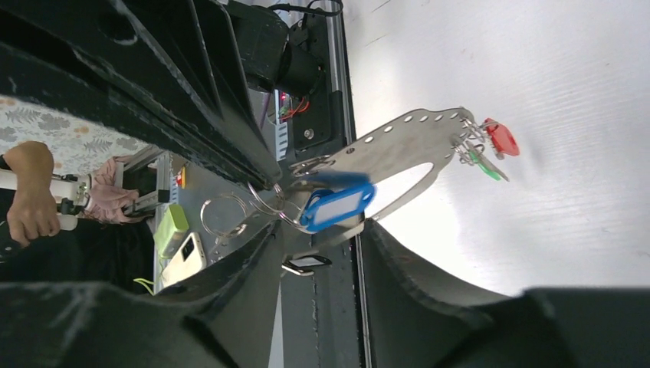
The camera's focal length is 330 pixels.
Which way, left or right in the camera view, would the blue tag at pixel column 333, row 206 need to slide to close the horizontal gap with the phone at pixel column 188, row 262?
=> left
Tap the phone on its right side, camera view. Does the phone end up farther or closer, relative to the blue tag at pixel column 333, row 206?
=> farther
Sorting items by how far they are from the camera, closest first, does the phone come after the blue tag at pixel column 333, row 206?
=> yes
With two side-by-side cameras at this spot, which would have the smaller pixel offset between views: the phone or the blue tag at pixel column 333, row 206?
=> the phone
